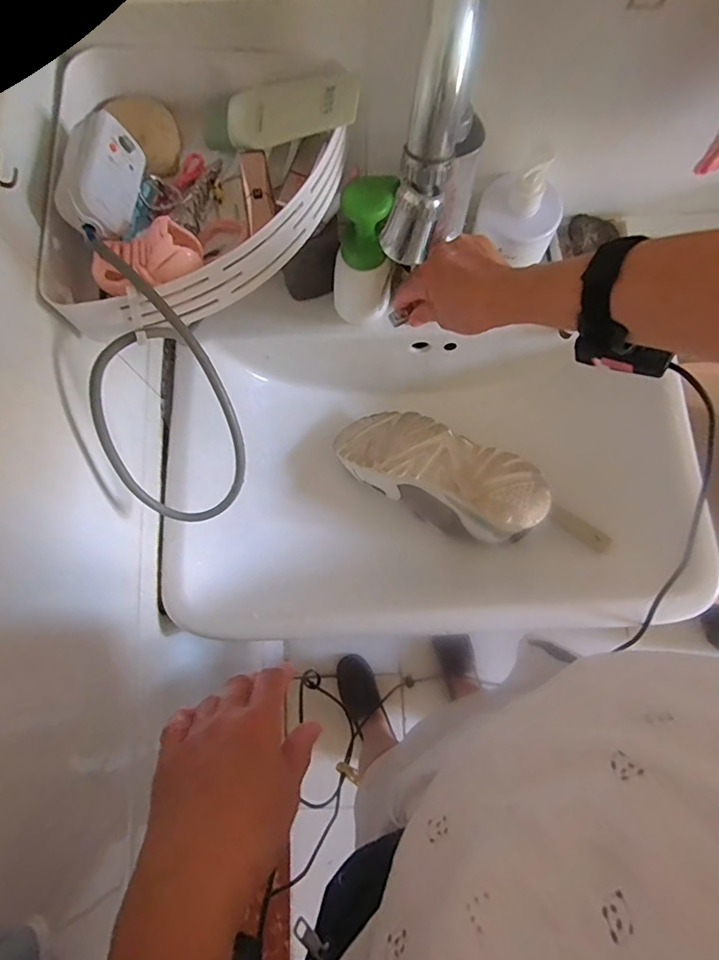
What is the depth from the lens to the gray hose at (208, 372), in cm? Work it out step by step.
Opposite edges: (84, 226), (225, 510)
Real size across the line of sight ≈ 24.5 cm
Apparent size = √((225 - 84)² + (510 - 226)²) = 317 px
Focal length ≈ 490 px
Distance = focal length · real size / apparent size = 490 · 24.5 / 317 = 37.9 cm
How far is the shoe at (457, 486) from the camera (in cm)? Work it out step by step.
Opposite edges: (340, 432), (544, 520)
Real size across the line of sight ≈ 28.4 cm
Apparent size = √((544 - 340)² + (520 - 432)²) = 222 px
Distance = focal length · real size / apparent size = 490 · 28.4 / 222 = 62.7 cm
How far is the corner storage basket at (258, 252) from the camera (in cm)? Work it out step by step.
Opposite edges: (52, 174), (343, 174)
Real size across the line of sight ≈ 22.4 cm
Apparent size = 343 - 52 = 291 px
Distance = focal length · real size / apparent size = 490 · 22.4 / 291 = 37.7 cm
